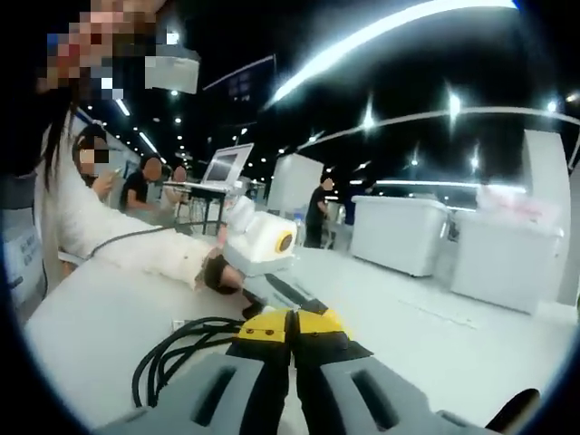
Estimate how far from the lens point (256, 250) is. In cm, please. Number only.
19.2
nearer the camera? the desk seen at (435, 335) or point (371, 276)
desk seen at (435, 335)
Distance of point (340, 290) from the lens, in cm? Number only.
37.4
